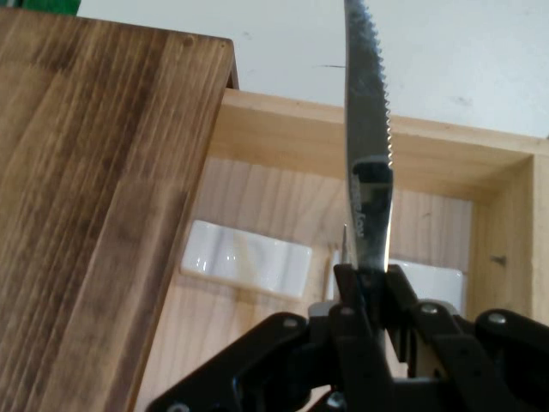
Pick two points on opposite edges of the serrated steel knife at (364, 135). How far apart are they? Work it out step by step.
Physical span ≈ 1.3 cm
Opposite edges: (347, 136), (389, 135)
Span in pixels = √((389 − 347)² + (136 − 135)²) = 42 px
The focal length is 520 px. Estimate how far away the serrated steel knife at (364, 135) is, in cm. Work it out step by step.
Distance = focal length × physical span ÷ span in pixels = 520 × 1.3 ÷ 42 = 16.1 cm
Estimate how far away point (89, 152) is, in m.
0.361
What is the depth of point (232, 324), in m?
0.421
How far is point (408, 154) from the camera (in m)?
0.415
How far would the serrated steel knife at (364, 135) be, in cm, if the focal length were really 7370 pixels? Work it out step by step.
Distance = focal length × physical span ÷ span in pixels = 7370 × 1.3 ÷ 42 = 228.1 cm
